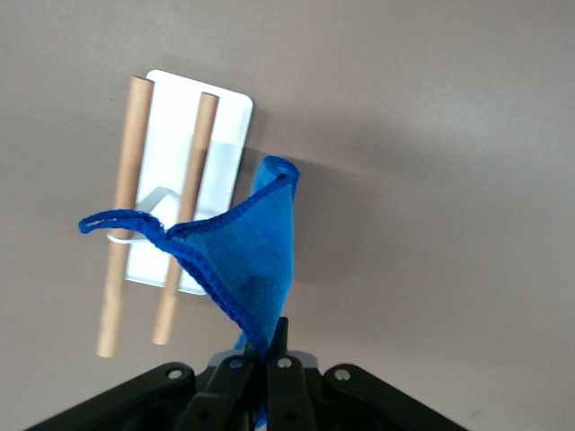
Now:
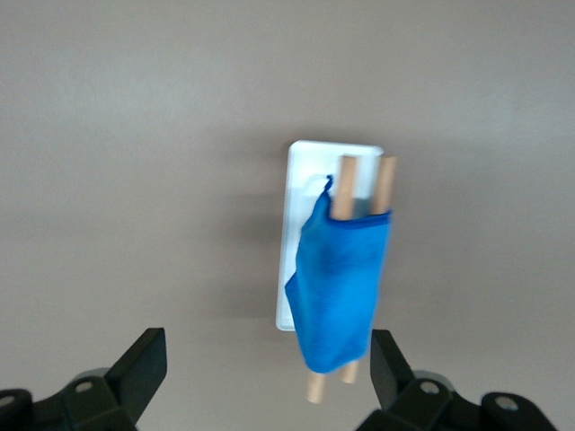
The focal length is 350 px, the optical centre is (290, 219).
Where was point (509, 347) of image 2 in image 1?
[372, 341]
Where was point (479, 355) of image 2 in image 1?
[339, 344]
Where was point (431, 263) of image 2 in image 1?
[299, 239]
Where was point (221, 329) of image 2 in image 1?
[60, 265]
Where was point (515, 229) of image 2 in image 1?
[395, 220]
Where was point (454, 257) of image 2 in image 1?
[325, 237]
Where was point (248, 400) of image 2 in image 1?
[86, 346]
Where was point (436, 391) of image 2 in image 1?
on the gripper
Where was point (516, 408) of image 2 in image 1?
on the gripper
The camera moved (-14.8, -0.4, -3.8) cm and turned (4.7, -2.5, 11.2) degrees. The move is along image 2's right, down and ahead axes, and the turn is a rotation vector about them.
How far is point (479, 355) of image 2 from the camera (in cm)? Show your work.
Match in image 1: (339, 344)
Lens distortion: small
Corrected for the turn = (339, 344) rotated by (-4.7, 2.5, -11.2) degrees = (384, 364)
Parallax in x = 384 - 479 = -95 px
Pixels from centre = 384 - 290 = 94 px
Depth = (focal length * move right - pixels from centre * move ahead) / parallax = (350 * (-14.8) - 94 * (-3.8)) / (-95) = (-5180 - (-357.2)) / (-95) = -4822.8 / (-95) = 50.8 cm
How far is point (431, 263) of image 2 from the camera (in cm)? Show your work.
Match in image 1: (299, 239)
Lens distortion: small
Corrected for the turn = (299, 239) rotated by (-4.7, 2.5, -11.2) degrees = (321, 264)
Parallax in x = 321 - 431 = -110 px
Pixels from centre = 321 - 290 = 31 px
Depth = (focal length * move right - pixels from centre * move ahead) / parallax = (350 * (-14.8) - 31 * (-3.8)) / (-110) = (-5180 - (-117.8)) / (-110) = -5062.2 / (-110) = 46.0 cm
